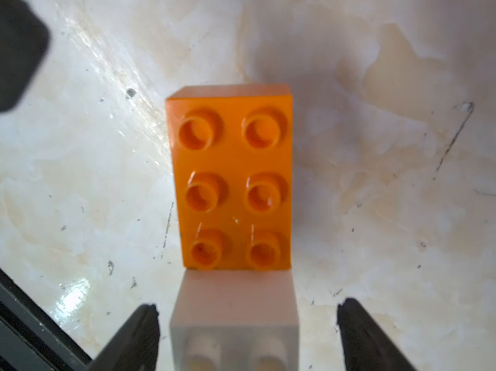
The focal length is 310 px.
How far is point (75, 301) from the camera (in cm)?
16.9
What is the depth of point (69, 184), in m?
0.15
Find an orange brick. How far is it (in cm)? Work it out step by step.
Location: (229, 124)
Edges: (174, 177), (291, 177)
Apparent size = 291 - 174 = 117 px
Actual size ≈ 3.1 cm
Depth = focal length * actual size / apparent size = 310 * 3.1 / 117 = 8.2 cm
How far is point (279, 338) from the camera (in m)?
0.08
